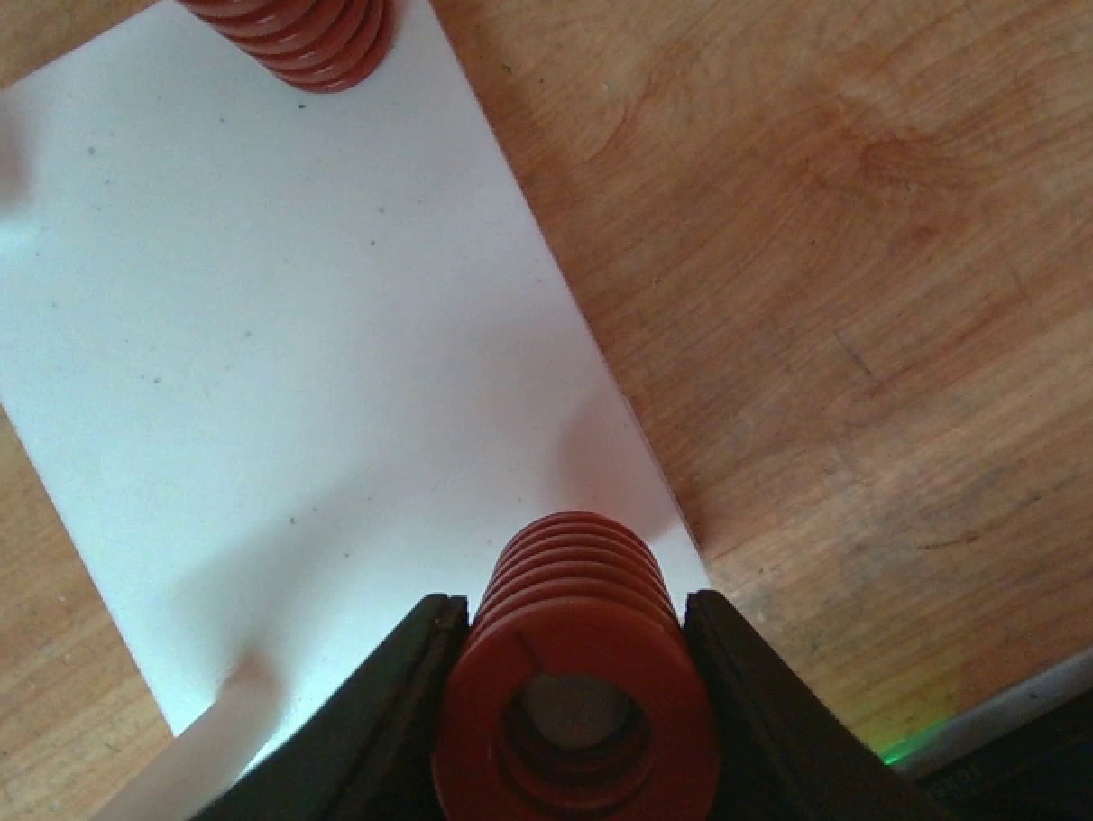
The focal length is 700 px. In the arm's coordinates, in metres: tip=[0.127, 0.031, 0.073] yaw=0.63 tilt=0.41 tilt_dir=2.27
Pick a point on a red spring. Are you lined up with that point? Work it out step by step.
Red spring: pixel (574, 708)
Where the gripper would land: (577, 626)
Gap right in the image ≈ -0.001 m
Gap up in the image ≈ -0.006 m
Image right, in the arm's axes = (cos(yaw), sin(yaw)) = (cos(0.63), sin(0.63)) = (0.808, 0.589)
Image up, in the arm's axes = (-sin(yaw), cos(yaw)) = (-0.589, 0.808)
Move = gap right × image right + gap up × image up = -0.001 × (0.808, 0.589) + (-0.006) × (-0.589, 0.808) = (0.003, -0.005) m
Target = tip + move = (0.127, 0.031) + (0.003, -0.005) = (0.130, 0.026) m
Distance to move = √(0.003² + (-0.005)²) = 0.006 m
Lined up (within 0.02 m)? 0.006 < 0.02, so yes
